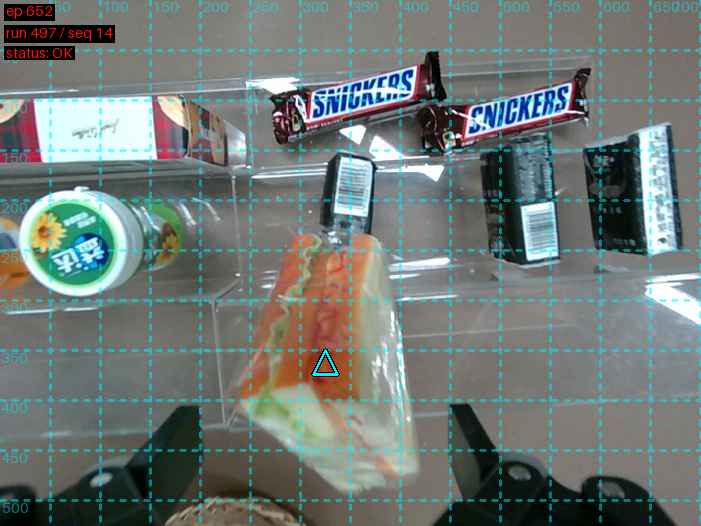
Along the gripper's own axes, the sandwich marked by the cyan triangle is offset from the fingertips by 0.0 cm left, 2.0 cm up and 0.7 cm back.
